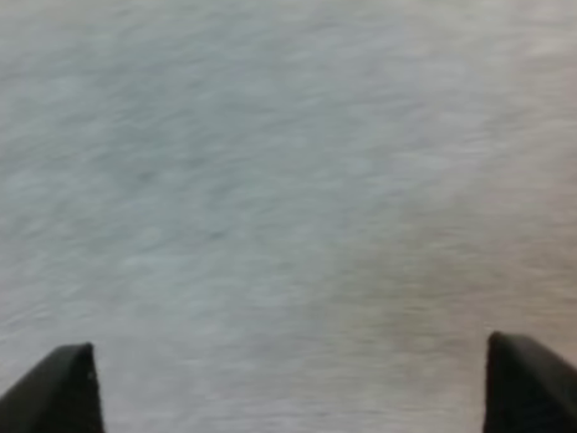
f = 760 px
**Question:** I'd like the distance from the camera to point x=311, y=352. Answer in centimeters. Roughly is fine.
**Answer:** 31 cm.

**Question:** So how far away from us is point x=212, y=157 in this picture? Answer in centimeters. Roughly is fine.
**Answer:** 33 cm.

**Question:** Where along the depth axis is point x=468, y=164, counting from the camera? Answer in centimeters. Roughly is fine.
**Answer:** 32 cm.

**Question:** Is the separation between point x=318, y=65 and the camera under 15 cm? (Y/N)
**Answer:** N.

**Question:** how far apart point x=212, y=157 and point x=468, y=164
Answer in centimeters. Roughly is fine.
**Answer:** 11 cm.

